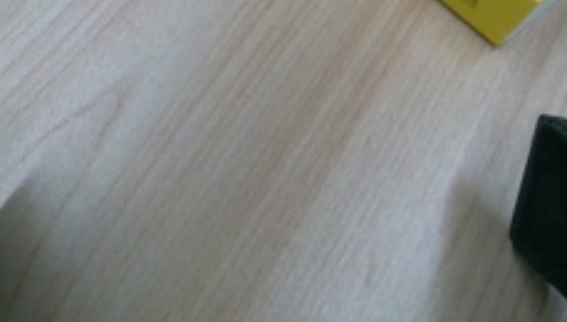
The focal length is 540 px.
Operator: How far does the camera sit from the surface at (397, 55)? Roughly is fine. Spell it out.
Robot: twelve centimetres
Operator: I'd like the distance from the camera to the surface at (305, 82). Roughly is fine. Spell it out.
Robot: eleven centimetres
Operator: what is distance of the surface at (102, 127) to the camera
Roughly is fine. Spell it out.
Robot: ten centimetres
